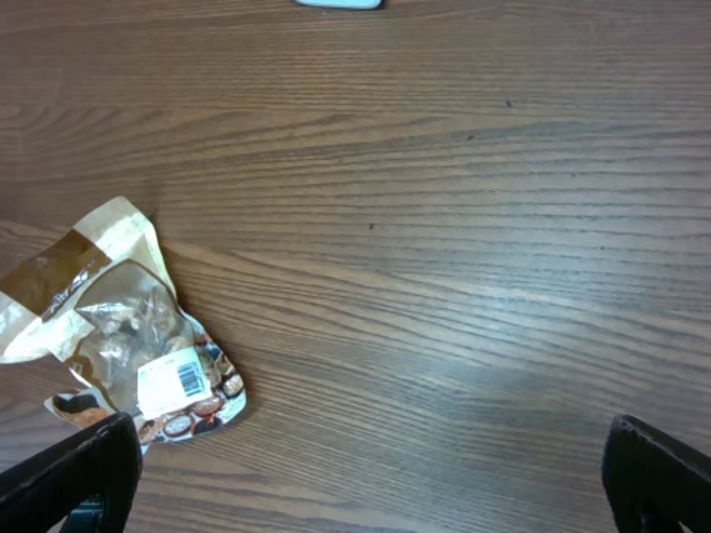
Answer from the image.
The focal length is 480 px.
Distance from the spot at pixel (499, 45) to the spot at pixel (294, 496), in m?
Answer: 0.364 meters
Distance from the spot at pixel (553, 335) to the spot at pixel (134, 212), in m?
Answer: 0.344 meters
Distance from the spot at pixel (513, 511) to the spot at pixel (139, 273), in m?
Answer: 0.326 meters
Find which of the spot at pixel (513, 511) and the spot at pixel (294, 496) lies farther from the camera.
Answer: the spot at pixel (294, 496)
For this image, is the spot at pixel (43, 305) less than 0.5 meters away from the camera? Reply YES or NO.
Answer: YES
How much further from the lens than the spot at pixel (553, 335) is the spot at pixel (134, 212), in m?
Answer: 0.103 meters
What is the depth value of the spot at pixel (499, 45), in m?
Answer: 0.349 meters
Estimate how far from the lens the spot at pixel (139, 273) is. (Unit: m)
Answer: 0.394 meters
